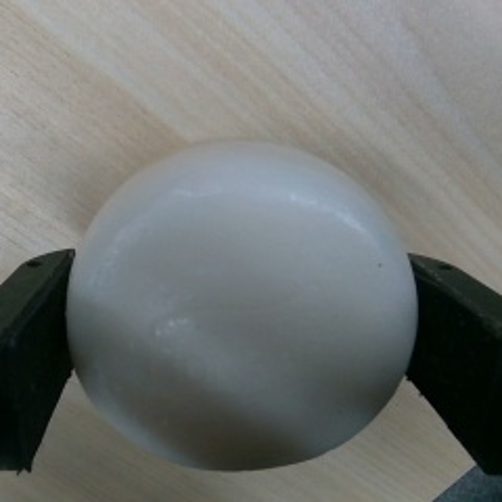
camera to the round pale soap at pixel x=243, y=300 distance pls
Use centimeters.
7.5 centimeters.
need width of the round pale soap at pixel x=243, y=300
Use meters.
Somewhere near 0.061 meters.
